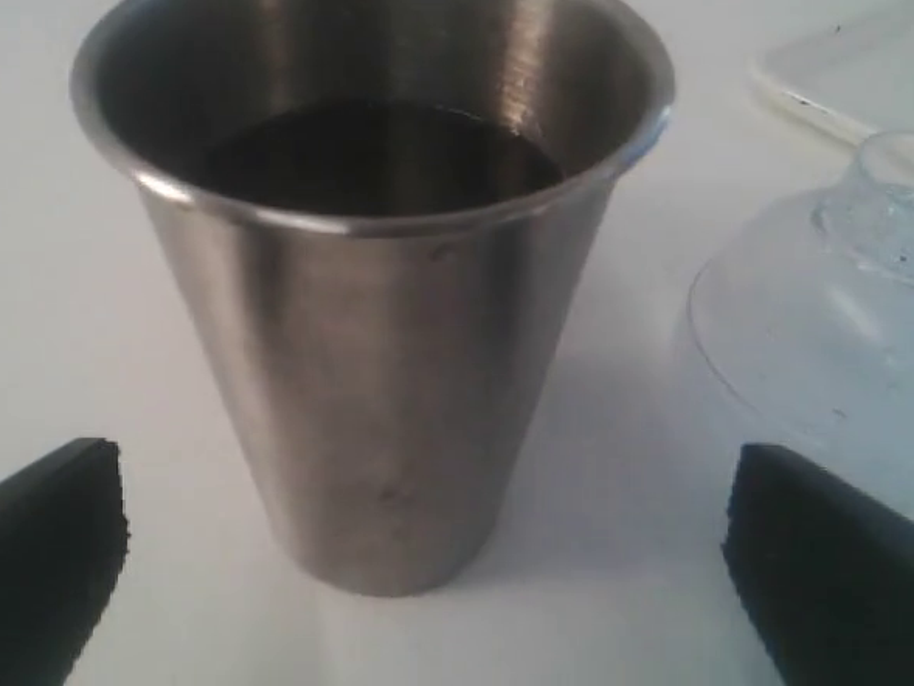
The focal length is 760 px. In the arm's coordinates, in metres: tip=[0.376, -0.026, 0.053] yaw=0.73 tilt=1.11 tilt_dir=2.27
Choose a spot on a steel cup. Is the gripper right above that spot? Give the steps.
Steel cup: at (387, 328)
Where the gripper would land: (406, 635)
Offset right in the image ≈ -0.006 m
Offset up in the image ≈ 0.005 m
Image right, in the arm's axes = (cos(yaw), sin(yaw)) = (cos(0.73), sin(0.73)) = (0.745, 0.667)
Image up, in the arm's axes = (-sin(yaw), cos(yaw)) = (-0.667, 0.745)
Move = offset right × image right + offset up × image up = -0.006 × (0.745, 0.667) + 0.005 × (-0.667, 0.745) = (-0.008, 0.000) m
New position = tip + move = (0.376, -0.026) + (-0.008, 0.000) = (0.368, -0.026) m
Length of the move = √((-0.008)² + 0.000²) = 0.008 m
Lined up (within 0.02 m)? 0.008 < 0.02, so yes
